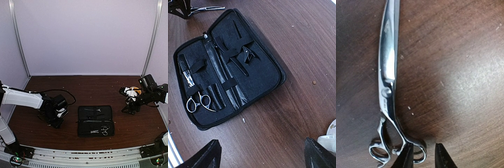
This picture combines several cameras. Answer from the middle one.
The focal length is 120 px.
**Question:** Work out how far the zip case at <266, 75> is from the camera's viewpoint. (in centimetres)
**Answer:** 21.3 cm

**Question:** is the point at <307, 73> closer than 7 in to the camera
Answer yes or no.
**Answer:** No

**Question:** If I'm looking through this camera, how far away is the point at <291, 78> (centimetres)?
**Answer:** 25.1 cm

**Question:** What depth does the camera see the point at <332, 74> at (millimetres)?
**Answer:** 252 mm

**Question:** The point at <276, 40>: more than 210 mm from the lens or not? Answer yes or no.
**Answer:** Yes

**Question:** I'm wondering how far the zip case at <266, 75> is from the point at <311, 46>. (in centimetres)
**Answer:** 16.3 cm

